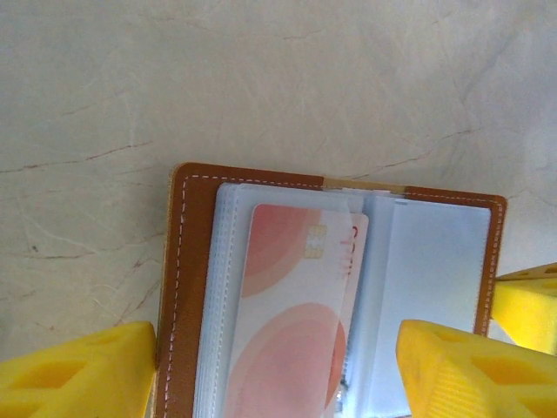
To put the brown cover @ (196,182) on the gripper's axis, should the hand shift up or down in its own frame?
up
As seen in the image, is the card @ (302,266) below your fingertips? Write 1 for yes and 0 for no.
0
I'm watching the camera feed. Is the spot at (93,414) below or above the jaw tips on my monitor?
below
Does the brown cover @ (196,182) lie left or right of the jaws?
left
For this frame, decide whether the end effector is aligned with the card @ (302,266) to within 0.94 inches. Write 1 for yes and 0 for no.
1
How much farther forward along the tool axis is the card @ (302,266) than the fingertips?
2.6 centimeters
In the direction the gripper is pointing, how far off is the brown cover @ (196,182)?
2.2 centimeters
